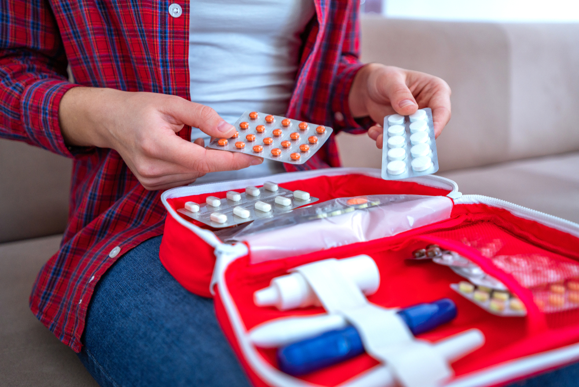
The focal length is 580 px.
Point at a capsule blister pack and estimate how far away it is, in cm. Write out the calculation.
Pixel: (246, 205)
Endpoints: (178, 212), (317, 198)
Size in pixels = sqrt((317 - 178)^2 + (212 - 198)^2) = 140 px
True size ≈ 10.0 cm
Depth = focal length * true size / size in pixels = 580 * 10.0 / 140 = 41.4 cm
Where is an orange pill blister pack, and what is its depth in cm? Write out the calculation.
Pixel: (275, 138)
Endpoints: (212, 140), (327, 139)
Size in pixels = sqrt((327 - 212)^2 + (140 - 139)^2) = 115 px
True size ≈ 9.0 cm
Depth = focal length * true size / size in pixels = 580 * 9.0 / 115 = 45.4 cm
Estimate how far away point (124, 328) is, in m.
0.380
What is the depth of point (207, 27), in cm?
47.9
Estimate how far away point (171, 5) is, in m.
0.438
